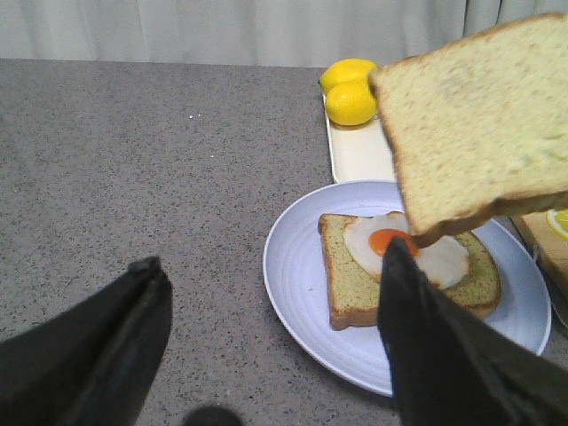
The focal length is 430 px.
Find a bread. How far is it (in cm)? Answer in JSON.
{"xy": [474, 108], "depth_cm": 21.8}
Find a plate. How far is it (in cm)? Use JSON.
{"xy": [351, 352], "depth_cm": 32.3}
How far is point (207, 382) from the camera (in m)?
0.305
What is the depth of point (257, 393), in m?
0.301
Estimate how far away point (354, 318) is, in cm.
33.2
